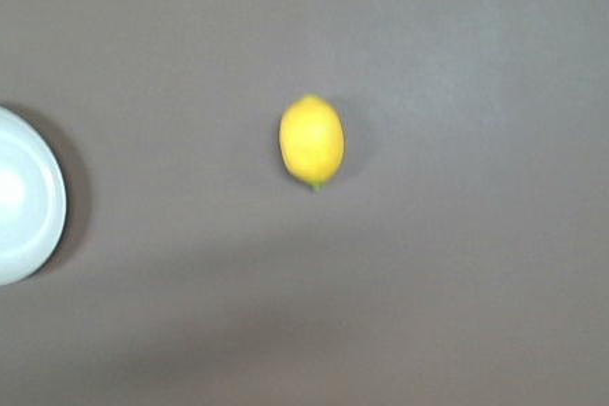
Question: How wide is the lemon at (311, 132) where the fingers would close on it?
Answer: 6.2 centimetres

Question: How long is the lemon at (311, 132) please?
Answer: 8.8 centimetres

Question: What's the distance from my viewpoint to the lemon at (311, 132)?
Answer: 50.8 centimetres

